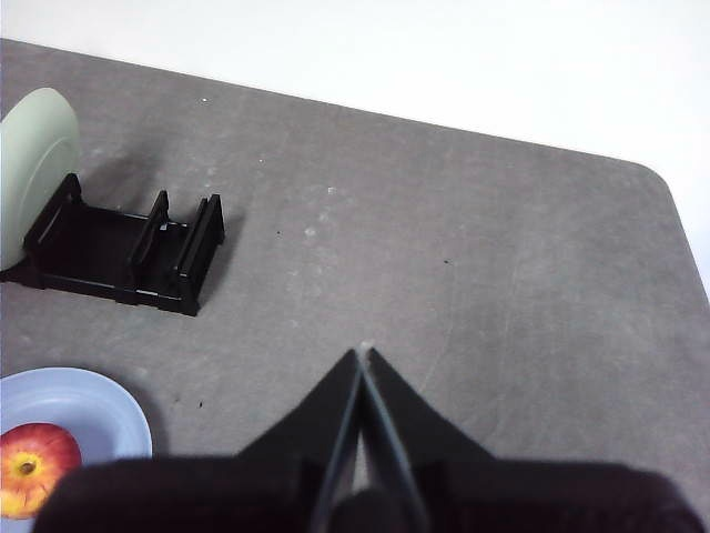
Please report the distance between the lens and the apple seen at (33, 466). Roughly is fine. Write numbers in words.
Fifteen inches.
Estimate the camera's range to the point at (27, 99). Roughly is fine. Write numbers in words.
Nineteen inches.
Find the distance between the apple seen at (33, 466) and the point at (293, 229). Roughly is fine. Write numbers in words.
Fifteen inches.
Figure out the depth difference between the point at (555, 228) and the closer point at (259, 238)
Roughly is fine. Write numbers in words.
Four inches.
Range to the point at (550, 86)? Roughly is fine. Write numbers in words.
Thirty inches.
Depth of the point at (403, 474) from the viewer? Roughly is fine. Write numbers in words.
Three inches.
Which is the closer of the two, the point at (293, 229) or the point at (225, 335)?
The point at (225, 335).
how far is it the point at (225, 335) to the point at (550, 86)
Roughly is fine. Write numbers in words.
Twenty-four inches.
